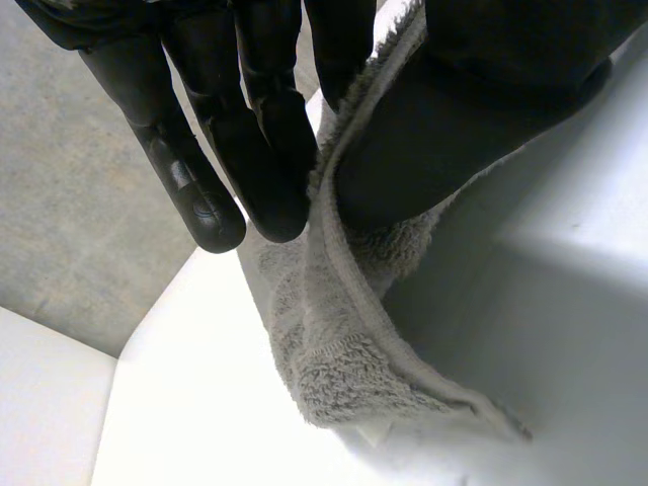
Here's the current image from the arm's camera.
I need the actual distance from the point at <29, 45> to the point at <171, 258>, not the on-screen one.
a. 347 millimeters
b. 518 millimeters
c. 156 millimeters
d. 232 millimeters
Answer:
a.
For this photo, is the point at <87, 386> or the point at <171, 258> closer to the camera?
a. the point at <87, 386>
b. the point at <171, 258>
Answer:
a.
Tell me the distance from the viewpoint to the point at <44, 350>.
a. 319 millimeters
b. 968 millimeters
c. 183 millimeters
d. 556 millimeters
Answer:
d.
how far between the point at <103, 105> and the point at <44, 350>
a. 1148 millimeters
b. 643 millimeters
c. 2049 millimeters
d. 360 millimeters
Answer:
d.
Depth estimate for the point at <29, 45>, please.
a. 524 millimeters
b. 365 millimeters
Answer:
a.
